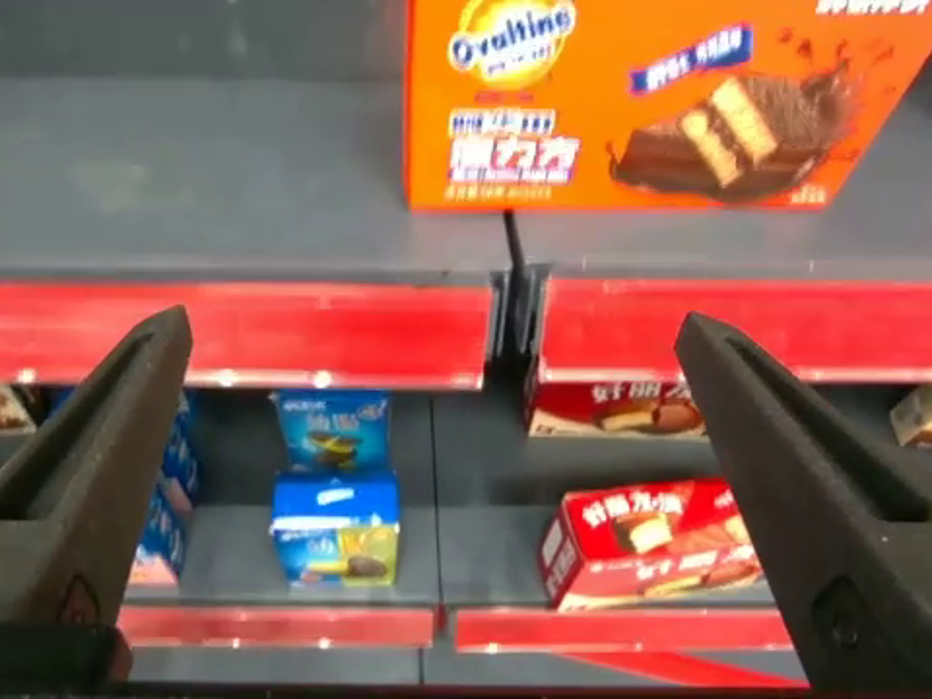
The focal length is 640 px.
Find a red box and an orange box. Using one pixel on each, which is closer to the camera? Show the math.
Red box: at (643, 542), depth: about 49.1 cm
Orange box: at (674, 103), depth: about 22.8 cm
Depths: 22.8 < 49.1
Answer: orange box
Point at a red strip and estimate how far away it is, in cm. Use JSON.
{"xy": [282, 332], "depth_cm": 24.6}
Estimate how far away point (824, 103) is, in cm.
22.6
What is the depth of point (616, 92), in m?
0.224
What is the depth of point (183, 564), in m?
0.588
